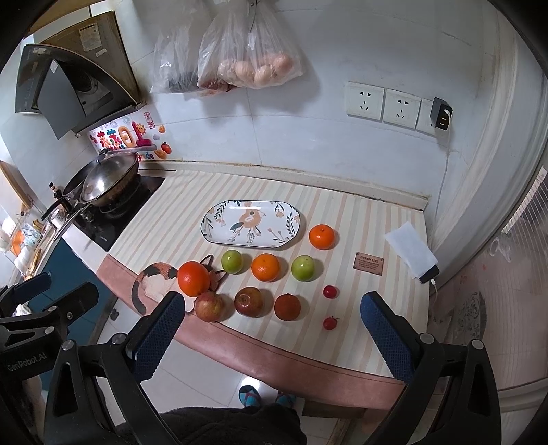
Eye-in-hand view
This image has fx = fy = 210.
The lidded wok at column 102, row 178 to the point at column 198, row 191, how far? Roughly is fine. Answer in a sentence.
They're about 42 centimetres apart.
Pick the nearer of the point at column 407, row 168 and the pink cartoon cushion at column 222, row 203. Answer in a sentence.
I can't spot any pink cartoon cushion.
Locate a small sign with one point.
column 369, row 263
